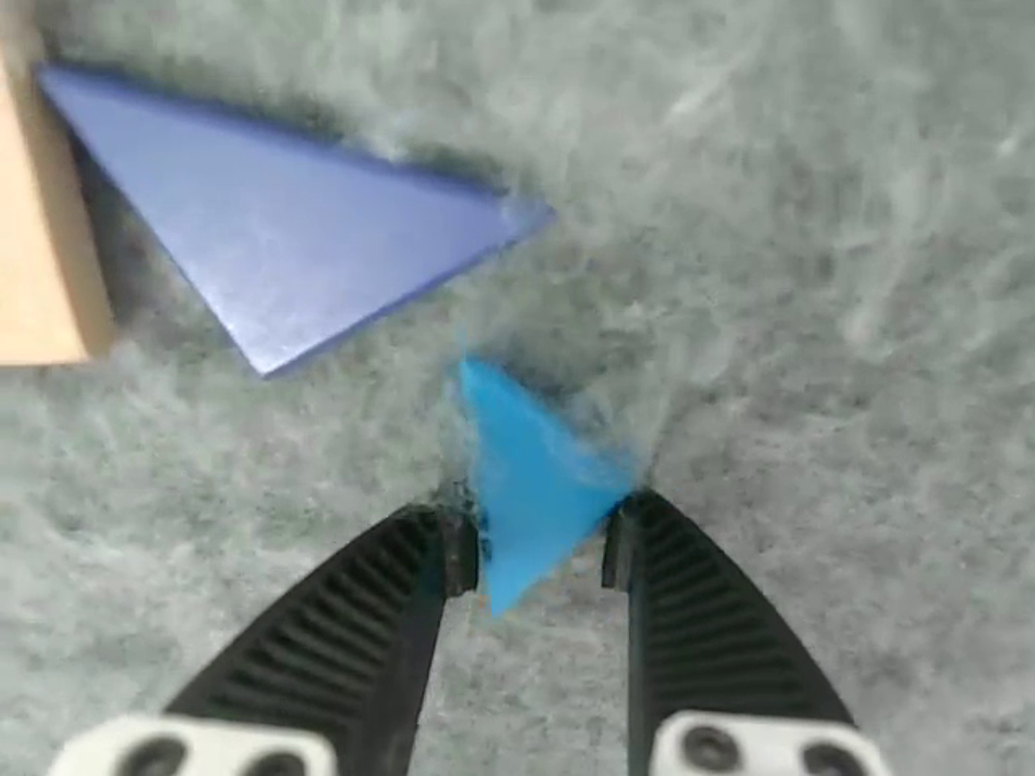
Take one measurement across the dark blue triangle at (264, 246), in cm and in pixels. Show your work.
Actual size ~ 3.0 cm
Opposite edges: (236, 341), (298, 135)
Apparent size = sqrt((298 - 236)**2 + (341 - 135)**2) = 215 px
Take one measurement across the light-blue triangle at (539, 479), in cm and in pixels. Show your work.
Actual size ~ 2.5 cm
Opposite edges: (473, 487), (631, 469)
Apparent size = sqrt((631 - 473)**2 + (487 - 469)**2) = 159 px
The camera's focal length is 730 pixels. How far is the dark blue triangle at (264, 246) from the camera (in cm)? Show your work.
Distance = focal length * actual size / apparent size = 730 * 3.0 / 215 = 10.2 cm
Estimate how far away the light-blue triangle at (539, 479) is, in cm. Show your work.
Distance = focal length * actual size / apparent size = 730 * 2.5 / 159 = 11.5 cm
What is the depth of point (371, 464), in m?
0.119
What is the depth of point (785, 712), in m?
0.080
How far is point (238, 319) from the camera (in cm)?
10.2
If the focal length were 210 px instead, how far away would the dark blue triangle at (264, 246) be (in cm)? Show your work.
Distance = focal length * actual size / apparent size = 210 * 3.0 / 215 = 2.9 cm
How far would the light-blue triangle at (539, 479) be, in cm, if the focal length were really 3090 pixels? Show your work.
Distance = focal length * actual size / apparent size = 3090 * 2.5 / 159 = 48.6 cm
